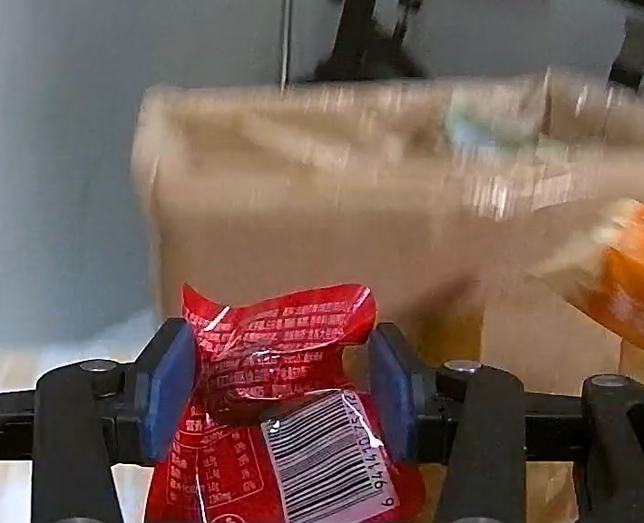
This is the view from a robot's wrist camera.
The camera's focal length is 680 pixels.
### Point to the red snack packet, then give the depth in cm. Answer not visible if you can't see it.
(x=282, y=414), 14.4cm

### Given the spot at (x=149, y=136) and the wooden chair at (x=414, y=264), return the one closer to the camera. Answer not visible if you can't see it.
not visible

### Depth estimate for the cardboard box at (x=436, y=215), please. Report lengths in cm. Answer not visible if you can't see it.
24.5cm.

